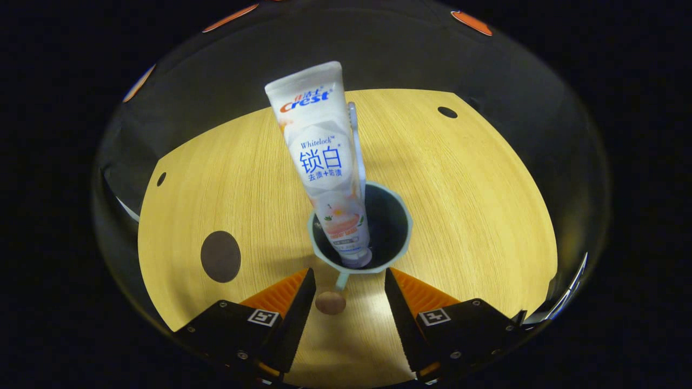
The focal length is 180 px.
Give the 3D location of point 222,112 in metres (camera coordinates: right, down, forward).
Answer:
(-0.316, -0.250, 0.300)

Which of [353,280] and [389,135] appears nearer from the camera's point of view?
[353,280]

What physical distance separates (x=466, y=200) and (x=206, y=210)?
1.403ft

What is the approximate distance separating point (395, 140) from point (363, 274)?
0.243m

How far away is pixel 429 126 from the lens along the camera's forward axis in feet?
0.972

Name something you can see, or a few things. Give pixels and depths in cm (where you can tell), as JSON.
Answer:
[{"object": "wooden desktop", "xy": [476, 205], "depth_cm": 21.5}, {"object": "pale blue-grey cup", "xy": [403, 227]}, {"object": "white toothpaste tube", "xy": [324, 162]}, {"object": "white toothbrush", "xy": [356, 146]}, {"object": "dark round coaster", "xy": [220, 256], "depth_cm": 19.7}]

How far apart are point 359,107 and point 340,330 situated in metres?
0.440

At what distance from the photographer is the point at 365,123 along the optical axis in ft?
0.982

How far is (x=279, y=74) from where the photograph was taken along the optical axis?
0.837 ft

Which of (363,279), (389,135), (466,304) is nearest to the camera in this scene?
(466,304)

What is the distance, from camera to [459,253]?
186mm

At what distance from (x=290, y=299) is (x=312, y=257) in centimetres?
10.8

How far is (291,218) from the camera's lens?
224mm

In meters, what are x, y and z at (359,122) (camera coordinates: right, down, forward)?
(0.023, -0.167, 0.302)

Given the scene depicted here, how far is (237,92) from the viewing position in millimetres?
259

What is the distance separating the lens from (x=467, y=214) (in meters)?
0.210

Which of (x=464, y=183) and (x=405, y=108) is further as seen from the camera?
(x=405, y=108)

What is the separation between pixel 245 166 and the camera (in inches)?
10.54
